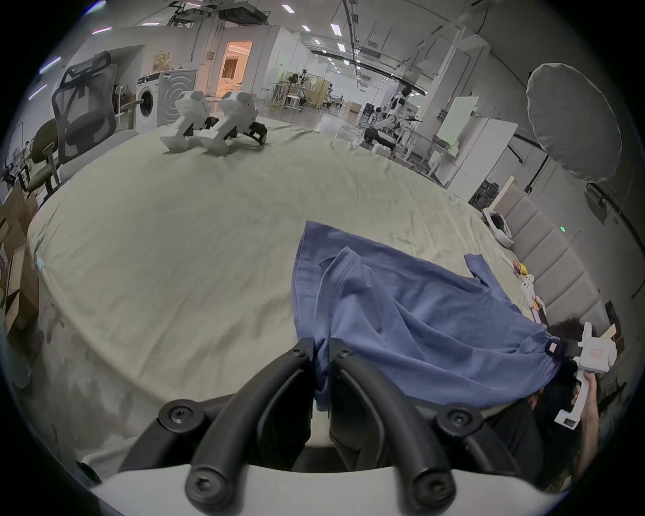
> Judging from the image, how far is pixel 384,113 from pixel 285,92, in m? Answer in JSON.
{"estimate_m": 3.10}
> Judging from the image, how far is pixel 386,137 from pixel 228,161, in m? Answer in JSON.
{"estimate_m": 3.98}
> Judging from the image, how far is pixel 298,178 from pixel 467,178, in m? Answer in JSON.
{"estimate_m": 3.35}
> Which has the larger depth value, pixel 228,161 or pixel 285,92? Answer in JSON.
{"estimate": "pixel 285,92"}
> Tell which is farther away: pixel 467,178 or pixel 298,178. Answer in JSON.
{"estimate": "pixel 467,178"}
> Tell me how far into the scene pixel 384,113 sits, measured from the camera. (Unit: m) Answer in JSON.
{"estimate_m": 3.24}
